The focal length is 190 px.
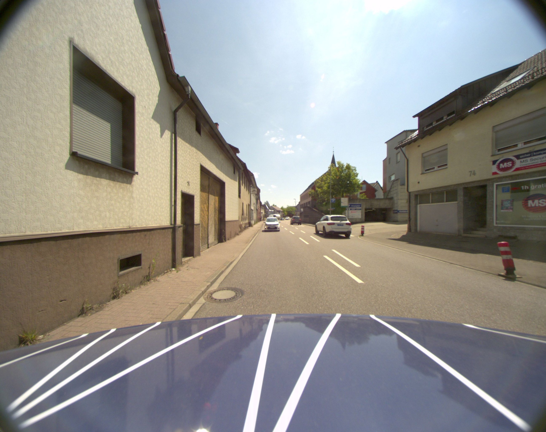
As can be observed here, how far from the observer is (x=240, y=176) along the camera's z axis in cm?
1638

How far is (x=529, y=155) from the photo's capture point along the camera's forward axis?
854 centimetres

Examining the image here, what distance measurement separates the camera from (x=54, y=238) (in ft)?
8.01

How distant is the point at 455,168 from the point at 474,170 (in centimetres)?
112

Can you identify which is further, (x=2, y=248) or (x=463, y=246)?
(x=463, y=246)

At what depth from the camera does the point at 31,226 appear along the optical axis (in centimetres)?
221

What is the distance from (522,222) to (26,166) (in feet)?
51.7

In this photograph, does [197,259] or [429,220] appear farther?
[429,220]

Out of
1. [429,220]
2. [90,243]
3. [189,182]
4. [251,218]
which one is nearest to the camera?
[90,243]

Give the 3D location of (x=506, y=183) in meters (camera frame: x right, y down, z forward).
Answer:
(11.42, -1.69, 9.40)

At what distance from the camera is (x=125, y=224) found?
11.8 feet

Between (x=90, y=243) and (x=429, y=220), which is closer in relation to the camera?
(x=90, y=243)

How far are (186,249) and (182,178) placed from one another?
2339mm

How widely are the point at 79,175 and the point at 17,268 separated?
1.35m

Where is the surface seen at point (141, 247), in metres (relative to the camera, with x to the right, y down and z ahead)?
(-2.74, 0.61, 3.98)

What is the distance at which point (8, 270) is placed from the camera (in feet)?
6.48

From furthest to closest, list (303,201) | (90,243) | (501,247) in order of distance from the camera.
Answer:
(303,201)
(501,247)
(90,243)

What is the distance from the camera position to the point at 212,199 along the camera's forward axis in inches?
380

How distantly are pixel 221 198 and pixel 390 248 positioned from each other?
9.81 m

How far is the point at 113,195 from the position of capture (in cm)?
334

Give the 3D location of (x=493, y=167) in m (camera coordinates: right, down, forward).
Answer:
(11.20, -2.56, 9.81)

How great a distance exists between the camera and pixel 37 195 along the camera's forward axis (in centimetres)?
226

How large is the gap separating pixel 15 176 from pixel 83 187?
74 cm
